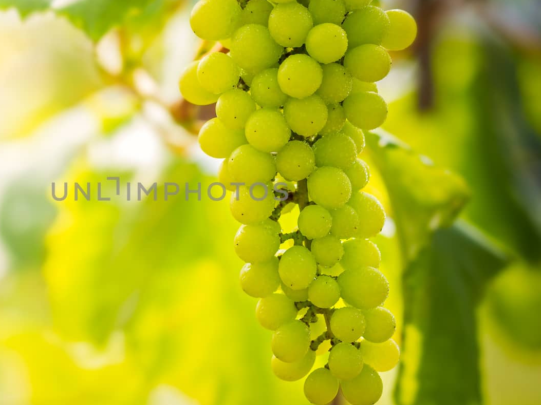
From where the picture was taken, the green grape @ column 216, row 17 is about 19.4 cm away.
